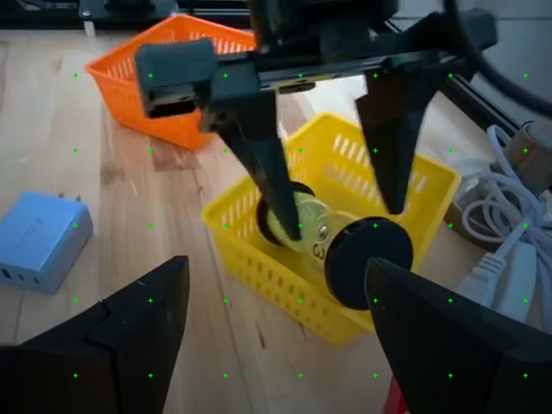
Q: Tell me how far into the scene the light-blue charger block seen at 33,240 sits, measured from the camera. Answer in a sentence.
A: The camera's distance to the light-blue charger block seen at 33,240 comes out to 22.2cm.
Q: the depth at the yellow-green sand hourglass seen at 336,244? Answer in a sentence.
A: The camera's distance to the yellow-green sand hourglass seen at 336,244 comes out to 17.3cm.
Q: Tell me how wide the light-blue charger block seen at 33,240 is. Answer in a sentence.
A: The true width of the light-blue charger block seen at 33,240 is 5.0cm.
